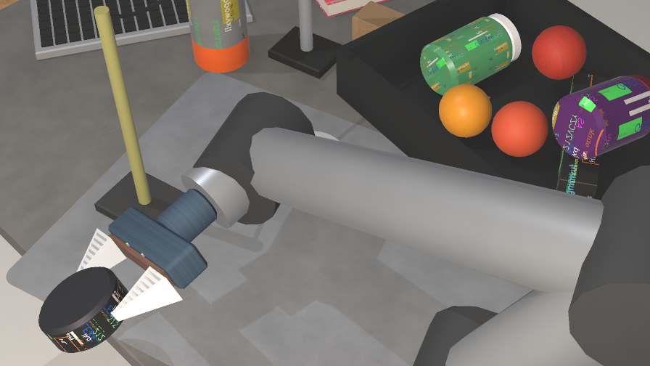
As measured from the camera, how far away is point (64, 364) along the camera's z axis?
182.3cm

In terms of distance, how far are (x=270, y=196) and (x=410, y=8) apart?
55.2 cm

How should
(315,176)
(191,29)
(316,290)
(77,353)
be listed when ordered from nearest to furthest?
(315,176), (316,290), (191,29), (77,353)

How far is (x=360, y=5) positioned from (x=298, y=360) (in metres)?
0.60

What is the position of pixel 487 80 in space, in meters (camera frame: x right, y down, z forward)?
(0.213, -0.135, 1.274)

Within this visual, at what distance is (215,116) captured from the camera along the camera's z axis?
48.82 inches

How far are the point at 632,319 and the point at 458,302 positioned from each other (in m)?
0.46

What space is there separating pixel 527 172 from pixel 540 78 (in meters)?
0.17

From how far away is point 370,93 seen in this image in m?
1.19

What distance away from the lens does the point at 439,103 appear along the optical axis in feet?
4.08

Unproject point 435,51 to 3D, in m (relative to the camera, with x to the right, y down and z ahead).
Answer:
(0.138, -0.164, 1.210)

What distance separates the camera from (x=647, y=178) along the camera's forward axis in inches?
24.13

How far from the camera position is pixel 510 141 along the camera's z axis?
1137 mm

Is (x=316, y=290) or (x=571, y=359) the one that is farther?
(x=316, y=290)

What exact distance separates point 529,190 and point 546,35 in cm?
55.6

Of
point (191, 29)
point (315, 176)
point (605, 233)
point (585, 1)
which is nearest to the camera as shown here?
point (605, 233)

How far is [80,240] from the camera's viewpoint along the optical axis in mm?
1103

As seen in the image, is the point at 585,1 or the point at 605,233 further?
the point at 585,1

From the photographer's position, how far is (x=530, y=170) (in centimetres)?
116.0

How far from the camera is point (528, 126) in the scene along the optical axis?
112.8 centimetres

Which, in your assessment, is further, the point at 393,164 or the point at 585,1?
the point at 585,1

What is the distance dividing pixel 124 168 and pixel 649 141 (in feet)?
2.11

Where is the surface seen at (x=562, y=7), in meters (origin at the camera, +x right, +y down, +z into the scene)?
(0.310, -0.229, 1.266)
